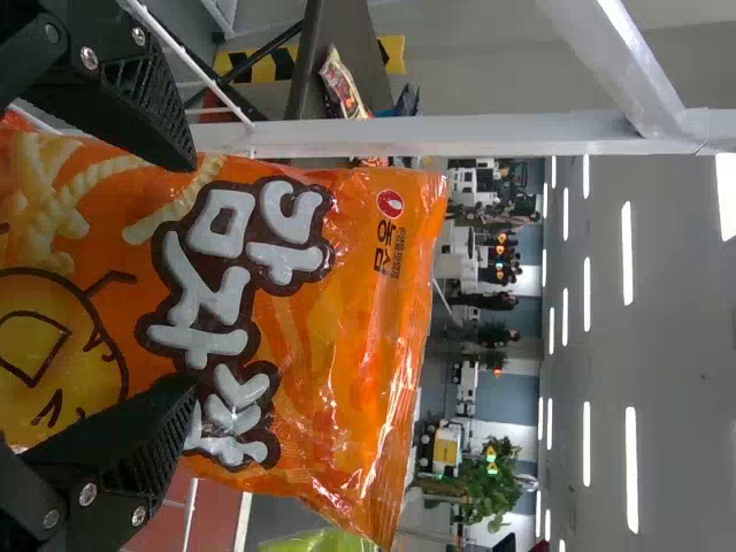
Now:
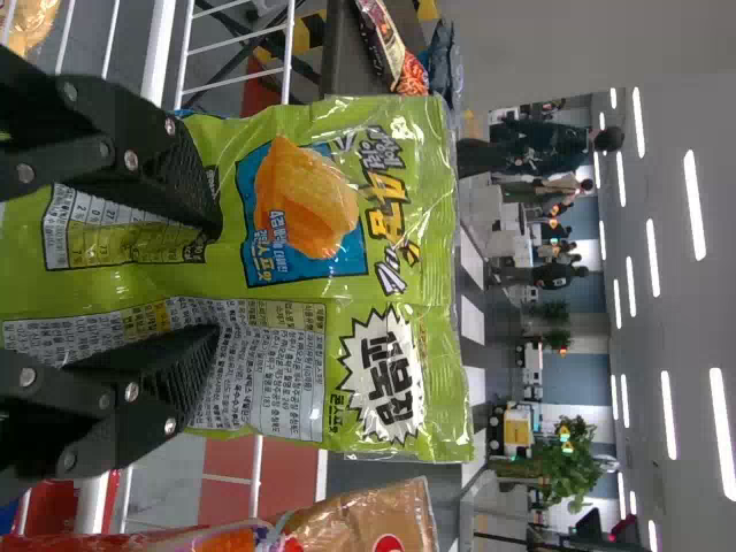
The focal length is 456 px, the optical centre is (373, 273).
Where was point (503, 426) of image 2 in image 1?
[433, 444]
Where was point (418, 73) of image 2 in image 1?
hidden
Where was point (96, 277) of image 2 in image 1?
out of view
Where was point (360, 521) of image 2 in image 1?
out of view
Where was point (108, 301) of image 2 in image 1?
out of view
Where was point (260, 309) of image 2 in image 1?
moved
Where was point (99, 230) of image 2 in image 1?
out of view
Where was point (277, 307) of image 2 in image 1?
moved
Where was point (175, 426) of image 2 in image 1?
on the gripper
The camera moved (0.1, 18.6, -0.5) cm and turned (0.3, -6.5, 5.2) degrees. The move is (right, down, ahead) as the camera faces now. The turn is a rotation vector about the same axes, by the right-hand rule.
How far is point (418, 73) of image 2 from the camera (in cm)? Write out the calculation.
Match in image 1: hidden, so can't triangulate
Estimated depth ≈ 125.8 cm
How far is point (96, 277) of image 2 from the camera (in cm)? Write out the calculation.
Match in image 1: out of view, so can't triangulate
Estimated depth ≈ 16.1 cm
